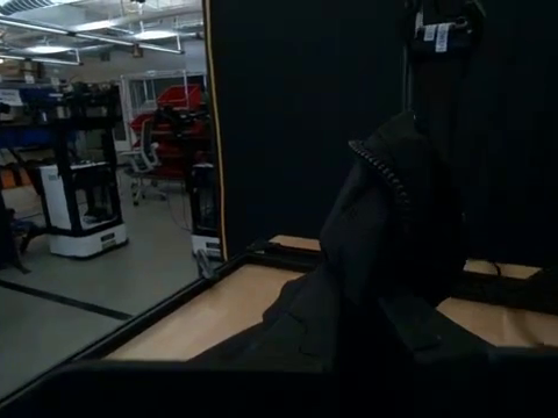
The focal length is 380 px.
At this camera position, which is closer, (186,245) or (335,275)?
(335,275)

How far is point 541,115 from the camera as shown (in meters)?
0.83

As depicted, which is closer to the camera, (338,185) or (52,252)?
(338,185)

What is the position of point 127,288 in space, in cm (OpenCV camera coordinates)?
(-117.0, 61.8, 298.3)

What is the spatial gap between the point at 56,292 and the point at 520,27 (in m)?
3.27

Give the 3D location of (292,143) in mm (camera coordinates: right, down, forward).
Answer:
(55, -257, 1476)

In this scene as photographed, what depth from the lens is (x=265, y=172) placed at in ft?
5.22

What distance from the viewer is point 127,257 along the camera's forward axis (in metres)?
3.61

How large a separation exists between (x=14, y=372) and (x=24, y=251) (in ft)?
6.96

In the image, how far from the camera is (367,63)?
4.029ft

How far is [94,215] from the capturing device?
384.0 centimetres

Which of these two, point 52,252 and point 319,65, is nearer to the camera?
point 319,65

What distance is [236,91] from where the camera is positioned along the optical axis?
5.192ft

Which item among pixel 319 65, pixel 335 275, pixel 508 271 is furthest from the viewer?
pixel 319 65

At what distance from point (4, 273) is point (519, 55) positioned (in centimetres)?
391.9

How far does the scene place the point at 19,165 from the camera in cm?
349.7

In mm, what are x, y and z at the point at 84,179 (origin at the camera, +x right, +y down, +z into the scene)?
(-1795, -274, 3595)

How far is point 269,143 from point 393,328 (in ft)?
4.95

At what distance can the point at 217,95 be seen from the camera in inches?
65.10

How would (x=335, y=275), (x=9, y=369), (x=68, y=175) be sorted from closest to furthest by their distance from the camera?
(x=335, y=275), (x=9, y=369), (x=68, y=175)

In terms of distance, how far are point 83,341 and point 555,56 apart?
260.2 cm

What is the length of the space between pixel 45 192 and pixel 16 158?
0.36 m

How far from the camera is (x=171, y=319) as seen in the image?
0.60 meters
